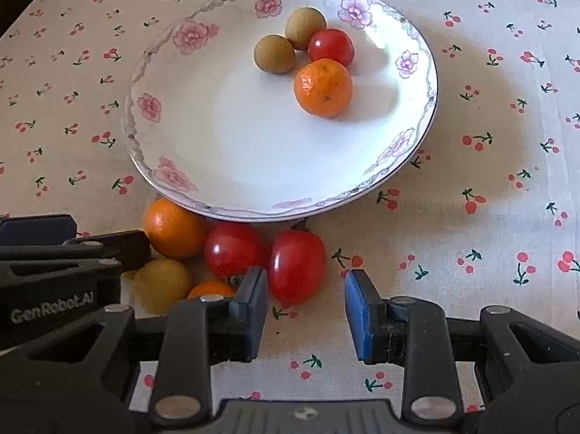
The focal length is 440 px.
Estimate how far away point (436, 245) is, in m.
0.217
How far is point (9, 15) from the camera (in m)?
0.386
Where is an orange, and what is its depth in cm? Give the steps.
Location: (322, 84)
Edge pixels: (310, 63), (336, 114)
Apparent span = sqrt((336 - 310)**2 + (114 - 63)**2) = 57 px
True span ~ 3.3 cm
Depth = focal length * true span / apparent span = 440 * 3.3 / 57 = 25.5 cm
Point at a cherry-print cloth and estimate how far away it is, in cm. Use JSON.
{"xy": [539, 195], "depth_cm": 22.3}
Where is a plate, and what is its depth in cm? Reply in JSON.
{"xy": [218, 132], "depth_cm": 26.0}
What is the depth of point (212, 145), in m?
0.254
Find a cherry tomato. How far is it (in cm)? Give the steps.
Location: (331, 45)
Edge pixels: (309, 43), (354, 49)
Apparent span = sqrt((354 - 309)**2 + (49 - 43)**2) = 45 px
True span ~ 2.8 cm
Depth = focal length * true span / apparent span = 440 * 2.8 / 45 = 27.4 cm
